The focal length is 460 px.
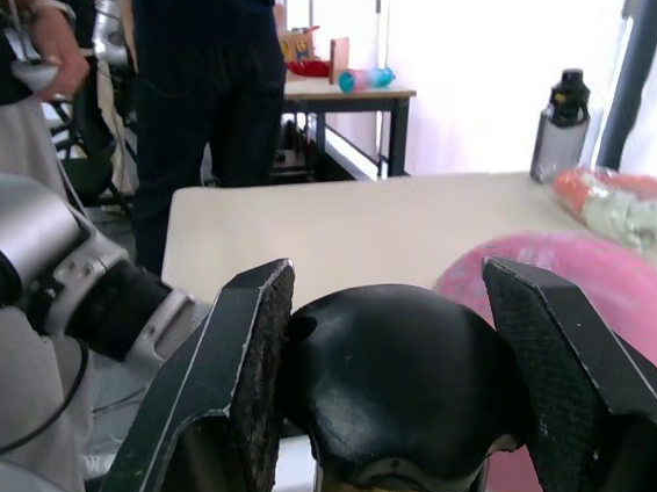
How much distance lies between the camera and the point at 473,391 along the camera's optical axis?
70mm

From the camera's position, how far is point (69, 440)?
0.759m

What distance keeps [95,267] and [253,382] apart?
255 mm

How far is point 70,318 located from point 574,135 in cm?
79.4

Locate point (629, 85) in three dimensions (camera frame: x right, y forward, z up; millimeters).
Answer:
(591, 857, 316)

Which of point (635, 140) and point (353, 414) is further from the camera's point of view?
point (635, 140)

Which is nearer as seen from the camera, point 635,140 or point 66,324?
point 66,324

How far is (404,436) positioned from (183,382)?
0.032 metres

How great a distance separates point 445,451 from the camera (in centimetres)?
6.4

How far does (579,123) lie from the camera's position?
755 mm

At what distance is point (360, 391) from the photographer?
0.229 feet

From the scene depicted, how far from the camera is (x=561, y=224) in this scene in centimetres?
66.1

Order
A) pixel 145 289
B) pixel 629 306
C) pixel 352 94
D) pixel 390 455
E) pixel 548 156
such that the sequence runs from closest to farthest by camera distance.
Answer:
pixel 390 455 < pixel 629 306 < pixel 145 289 < pixel 548 156 < pixel 352 94

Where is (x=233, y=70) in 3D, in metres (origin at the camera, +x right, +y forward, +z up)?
(-0.231, 1.117, 0.431)

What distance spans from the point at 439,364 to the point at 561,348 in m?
0.018

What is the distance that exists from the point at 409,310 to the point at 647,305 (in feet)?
0.692

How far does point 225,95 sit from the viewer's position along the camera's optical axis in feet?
3.801

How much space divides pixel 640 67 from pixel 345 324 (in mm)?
1031

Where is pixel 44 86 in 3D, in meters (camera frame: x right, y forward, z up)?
(-0.452, 0.729, 0.254)

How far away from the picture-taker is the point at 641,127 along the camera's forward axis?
33.73 inches

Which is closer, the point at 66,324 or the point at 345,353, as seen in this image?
the point at 345,353

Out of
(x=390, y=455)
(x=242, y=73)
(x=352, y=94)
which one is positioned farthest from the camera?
(x=352, y=94)

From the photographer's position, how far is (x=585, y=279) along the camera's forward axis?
0.254 m
